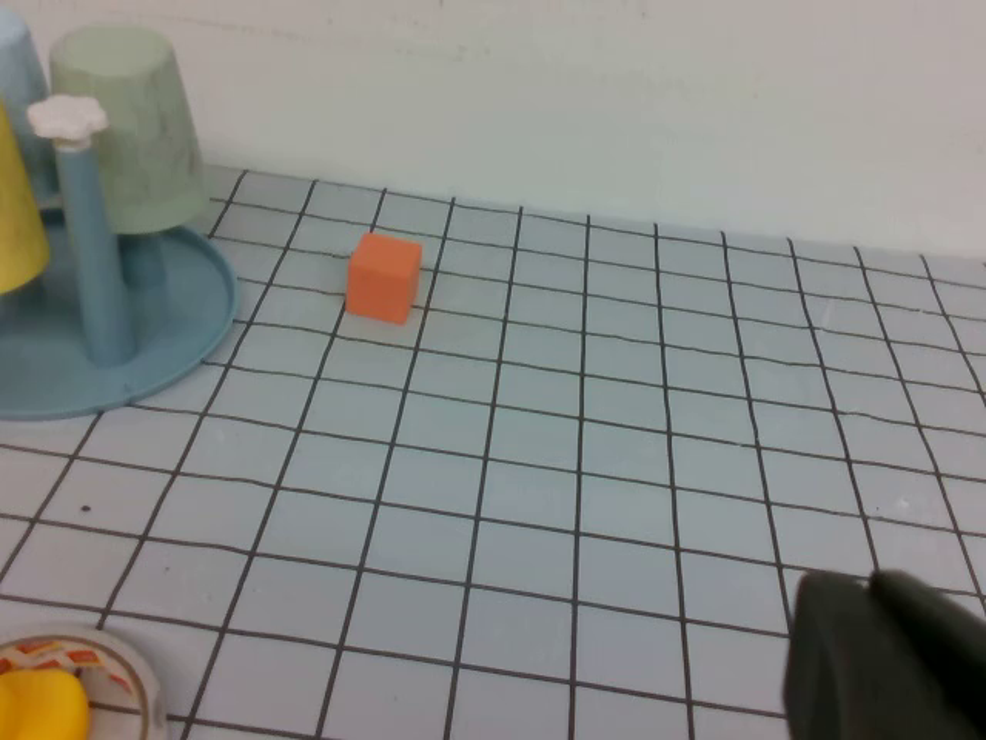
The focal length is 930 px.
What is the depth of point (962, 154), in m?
0.638
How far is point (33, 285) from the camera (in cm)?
53.3
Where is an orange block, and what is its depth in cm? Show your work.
Position in the image: (384, 275)
Endpoints: (374, 320), (391, 235)
Size in pixels = √((391 - 374)² + (320 - 235)²) = 87 px
Physical size ≈ 5.2 cm
Depth = focal length · physical size / size in pixels = 930 · 5.2 / 87 = 55.6 cm
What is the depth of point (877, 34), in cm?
58.8
